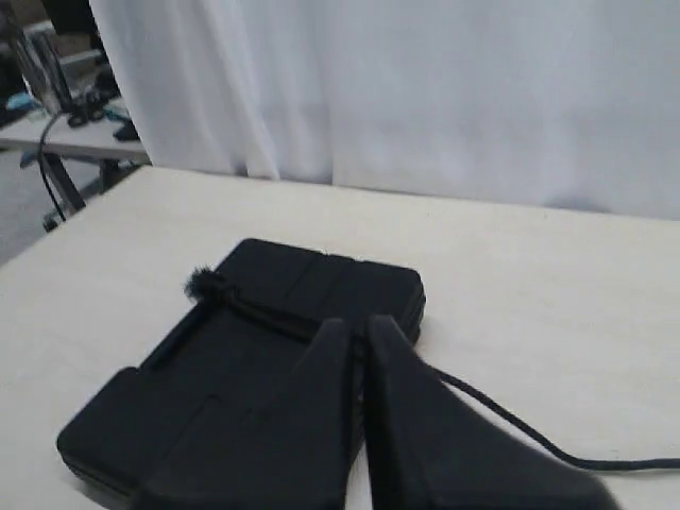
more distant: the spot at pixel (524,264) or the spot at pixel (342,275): The spot at pixel (524,264)
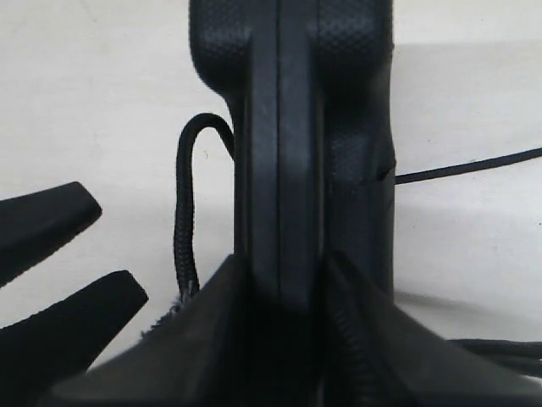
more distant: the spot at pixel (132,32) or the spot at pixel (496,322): The spot at pixel (132,32)
